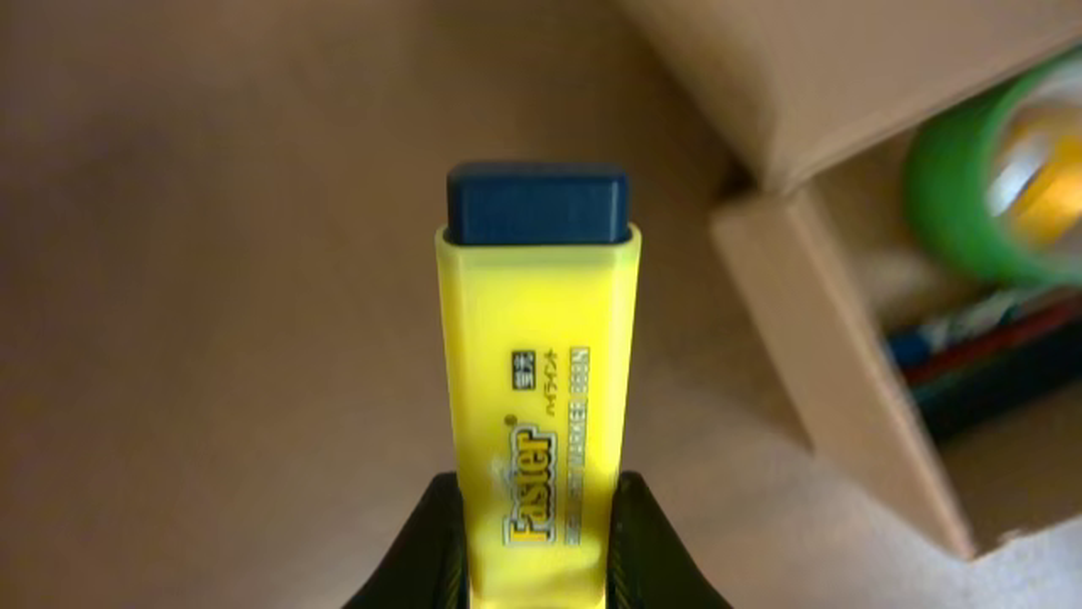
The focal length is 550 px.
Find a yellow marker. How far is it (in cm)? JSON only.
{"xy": [538, 242], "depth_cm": 6.8}
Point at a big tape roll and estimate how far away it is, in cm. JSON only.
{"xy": [993, 168], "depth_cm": 22.1}
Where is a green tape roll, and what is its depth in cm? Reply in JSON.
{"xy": [964, 234], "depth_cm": 23.2}
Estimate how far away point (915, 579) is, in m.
0.28
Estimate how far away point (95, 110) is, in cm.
29.4
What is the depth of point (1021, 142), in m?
0.22
